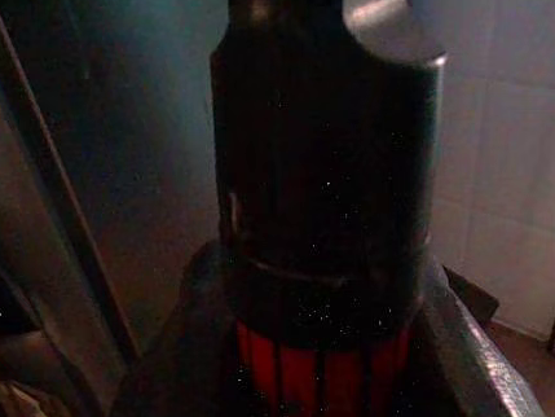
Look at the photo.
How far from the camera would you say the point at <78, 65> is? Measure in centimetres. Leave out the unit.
39.4
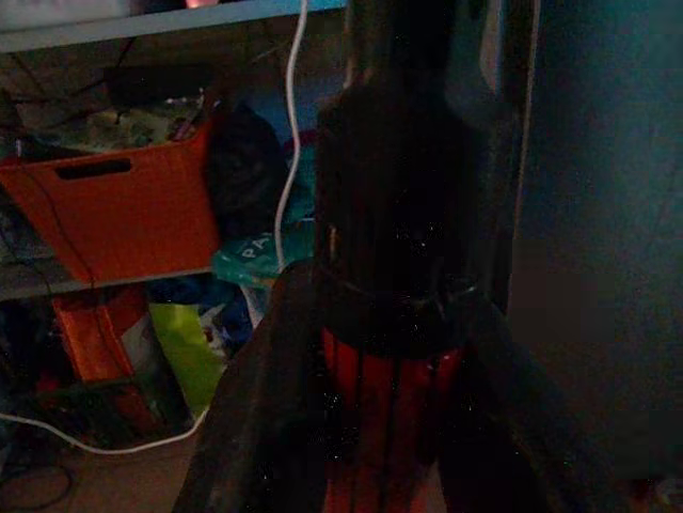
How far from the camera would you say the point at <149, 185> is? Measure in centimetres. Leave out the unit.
57.8
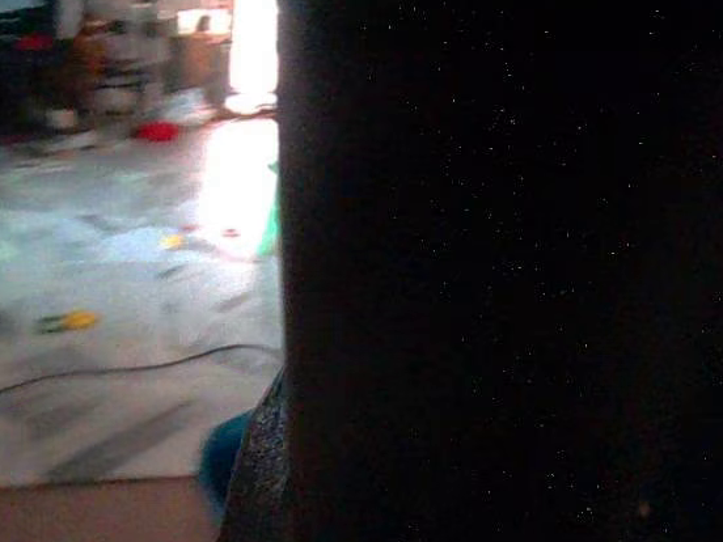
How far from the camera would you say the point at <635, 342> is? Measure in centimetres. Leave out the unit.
5.3
